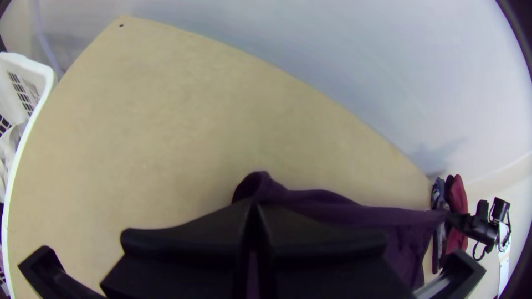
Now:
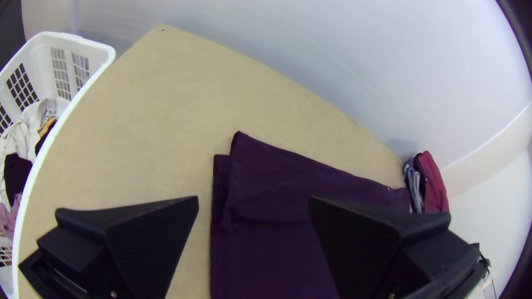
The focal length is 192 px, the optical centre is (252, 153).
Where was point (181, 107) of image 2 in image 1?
[135, 187]
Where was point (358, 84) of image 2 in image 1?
[407, 100]
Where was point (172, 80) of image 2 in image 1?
[120, 127]
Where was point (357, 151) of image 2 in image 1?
[395, 195]
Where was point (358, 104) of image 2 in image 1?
[400, 122]
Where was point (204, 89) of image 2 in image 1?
[175, 142]
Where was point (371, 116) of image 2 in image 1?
[410, 135]
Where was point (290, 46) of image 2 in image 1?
[322, 41]
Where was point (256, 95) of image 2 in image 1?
[268, 137]
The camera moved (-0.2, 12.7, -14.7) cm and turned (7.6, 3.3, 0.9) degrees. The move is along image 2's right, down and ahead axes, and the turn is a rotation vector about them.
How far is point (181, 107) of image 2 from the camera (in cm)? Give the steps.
Same point in image 1: (135, 187)
Lens distortion: too large to triangulate
Estimated depth ≈ 28.6 cm
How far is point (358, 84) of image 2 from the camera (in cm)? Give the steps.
Same point in image 1: (407, 100)
Lens distortion: too large to triangulate
Estimated depth ≈ 47.5 cm
